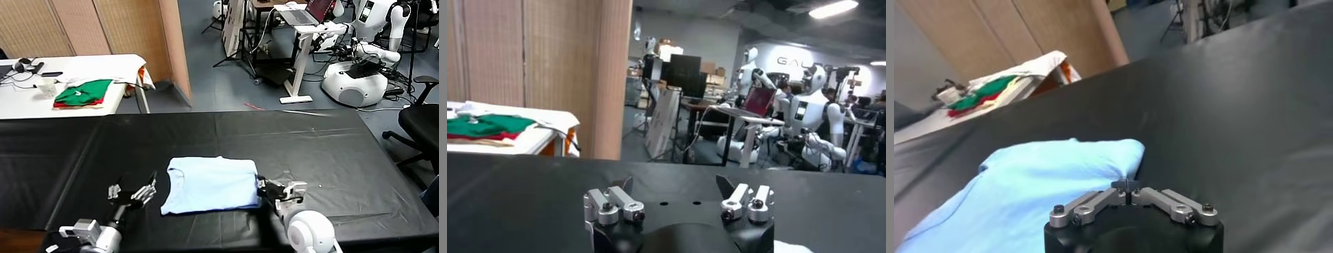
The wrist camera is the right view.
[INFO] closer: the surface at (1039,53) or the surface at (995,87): The surface at (995,87).
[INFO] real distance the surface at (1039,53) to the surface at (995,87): 119 centimetres.
